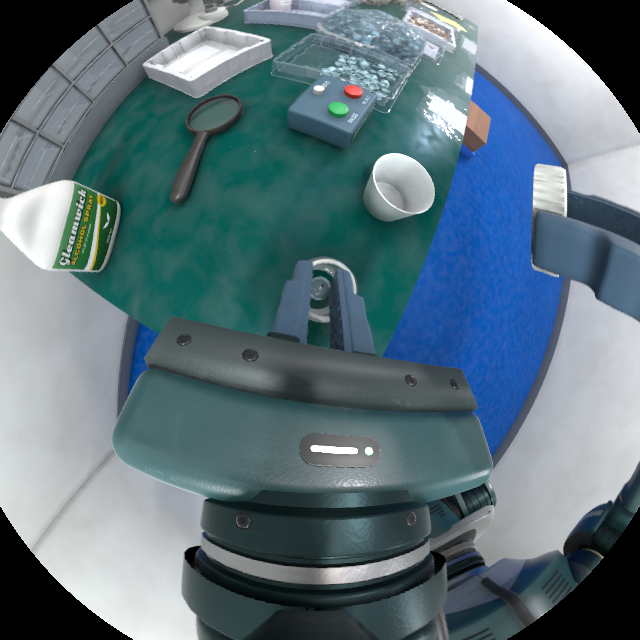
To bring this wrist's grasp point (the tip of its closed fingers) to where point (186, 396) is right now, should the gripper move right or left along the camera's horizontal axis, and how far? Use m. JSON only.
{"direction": "left", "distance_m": 0.032}

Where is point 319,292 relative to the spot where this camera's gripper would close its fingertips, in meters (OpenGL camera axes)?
(-0.001, -0.010, -0.005)

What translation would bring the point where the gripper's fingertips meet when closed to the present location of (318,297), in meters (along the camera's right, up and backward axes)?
(-0.002, -0.013, -0.003)

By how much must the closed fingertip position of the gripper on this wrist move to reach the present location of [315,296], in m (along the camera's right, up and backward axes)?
(-0.004, -0.013, -0.003)

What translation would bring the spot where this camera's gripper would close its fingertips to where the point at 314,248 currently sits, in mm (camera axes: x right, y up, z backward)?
(-7, 51, -92)

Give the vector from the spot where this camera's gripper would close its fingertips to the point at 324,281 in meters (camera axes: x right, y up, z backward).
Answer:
(0.002, -0.003, -0.001)

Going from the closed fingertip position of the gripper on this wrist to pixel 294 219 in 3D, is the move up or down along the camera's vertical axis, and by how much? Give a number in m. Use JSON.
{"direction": "up", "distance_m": 0.085}

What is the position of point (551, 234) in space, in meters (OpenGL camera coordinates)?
(0.076, 0.028, -0.041)

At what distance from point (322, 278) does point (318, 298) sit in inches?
0.55

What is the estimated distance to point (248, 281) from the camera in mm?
238

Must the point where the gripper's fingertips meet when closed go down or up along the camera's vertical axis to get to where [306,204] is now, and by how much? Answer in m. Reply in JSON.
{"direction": "up", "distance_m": 0.104}

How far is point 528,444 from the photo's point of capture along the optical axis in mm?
1113

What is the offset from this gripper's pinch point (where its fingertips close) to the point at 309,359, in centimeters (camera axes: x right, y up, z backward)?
(-0.4, -4.0, 8.6)

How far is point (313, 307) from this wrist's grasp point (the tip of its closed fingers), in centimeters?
10.3

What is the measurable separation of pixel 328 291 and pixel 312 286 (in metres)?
0.012

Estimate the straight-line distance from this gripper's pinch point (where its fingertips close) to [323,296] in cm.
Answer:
1.3

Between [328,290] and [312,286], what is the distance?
0.038ft

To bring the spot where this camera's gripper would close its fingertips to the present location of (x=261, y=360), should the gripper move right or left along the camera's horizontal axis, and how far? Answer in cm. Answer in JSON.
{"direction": "left", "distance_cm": 1.7}

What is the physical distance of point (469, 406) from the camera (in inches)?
2.47

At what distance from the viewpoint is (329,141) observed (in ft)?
0.708
